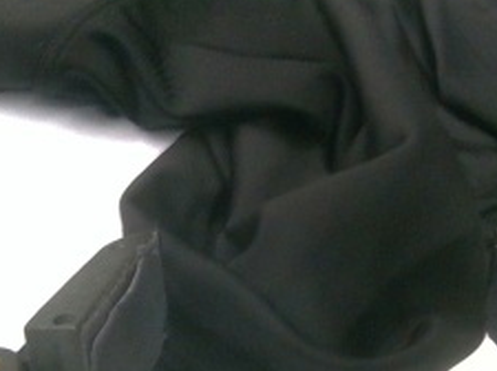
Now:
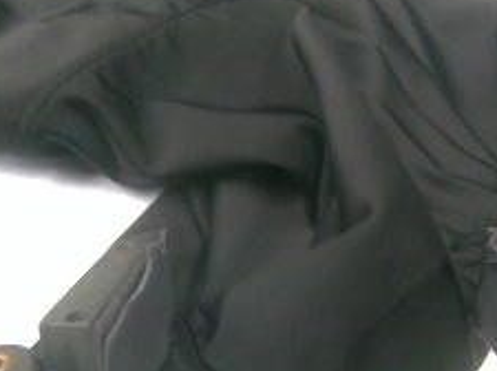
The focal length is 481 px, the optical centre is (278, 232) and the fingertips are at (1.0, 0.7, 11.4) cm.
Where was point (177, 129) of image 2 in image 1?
[200, 72]
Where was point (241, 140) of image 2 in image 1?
[264, 85]
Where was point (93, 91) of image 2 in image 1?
[119, 27]
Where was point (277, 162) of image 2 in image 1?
[298, 107]
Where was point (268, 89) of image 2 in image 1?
[289, 37]
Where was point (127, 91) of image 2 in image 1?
[151, 32]
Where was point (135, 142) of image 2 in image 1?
[158, 82]
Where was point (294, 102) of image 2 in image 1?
[315, 51]
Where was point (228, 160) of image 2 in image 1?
[251, 103]
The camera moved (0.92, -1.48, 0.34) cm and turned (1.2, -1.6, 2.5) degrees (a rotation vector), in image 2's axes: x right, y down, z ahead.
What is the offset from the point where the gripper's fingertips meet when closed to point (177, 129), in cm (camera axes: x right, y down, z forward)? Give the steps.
In image 1: (200, 72)
Lens distortion: small
Without the rotation = (200, 72) rotated by (-1.2, 1.6, -2.5) degrees = (208, 87)
Parallax in y = 87 - 129 = -42 px
Pixels from centre = 87 - 232 = -145 px
Depth = (focal length * move down - pixels from centre * move ahead) / parallax = (481 * (-1.48) - (-145) * 0.34) / (-42) = (-711.88 - (-49.3)) / (-42) = -662.58 / (-42) = 15.8 cm
Right of the camera = (x - centre x) * depth / focal length = (177 - 278) * 15.8 / 481 = -3.3 cm
Down from the camera = (y - centre y) * depth / focal length = (129 - 232) * 15.8 / 481 = -3.4 cm
Offset = (right, down, depth) - fingertips = (-3.3, -3.4, 15.8) - (1.0, 0.7, 11.4) = (-4.3, -4.1, 4.4) cm
If I closed now, would that point be between the fingertips? no
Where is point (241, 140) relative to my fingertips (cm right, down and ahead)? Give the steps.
In image 1: (264, 85)
Lens distortion: small
Without the rotation = (264, 85) rotated by (-1.2, 1.6, -2.5) degrees = (271, 96)
Parallax in y = 96 - 140 = -44 px
Pixels from centre = 96 - 232 = -136 px
Depth = (focal length * move down - pixels from centre * move ahead) / parallax = (481 * (-1.48) - (-136) * 0.34) / (-44) = (-711.88 - (-46.24)) / (-44) = -665.64 / (-44) = 15.1 cm
Right of the camera = (x - centre x) * depth / focal length = (241 - 278) * 15.1 / 481 = -1.2 cm
Down from the camera = (y - centre y) * depth / focal length = (140 - 232) * 15.1 / 481 = -2.9 cm
Offset = (right, down, depth) - fingertips = (-1.2, -2.9, 15.1) - (1.0, 0.7, 11.4) = (-2.2, -3.6, 3.7) cm
If I closed now, would that point be between the fingertips? no
